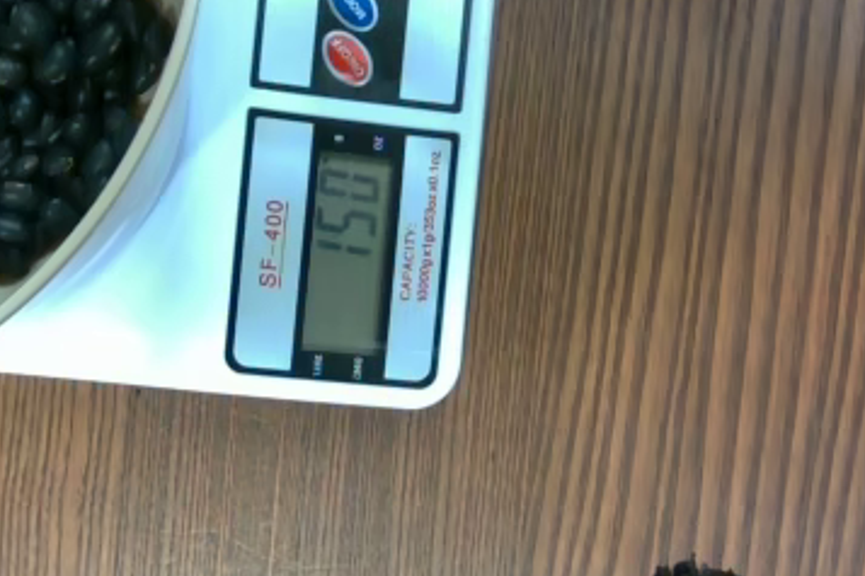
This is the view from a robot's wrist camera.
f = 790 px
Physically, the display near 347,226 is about 52 mm in length.
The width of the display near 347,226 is 19 mm.
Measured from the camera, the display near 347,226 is 203 mm away.
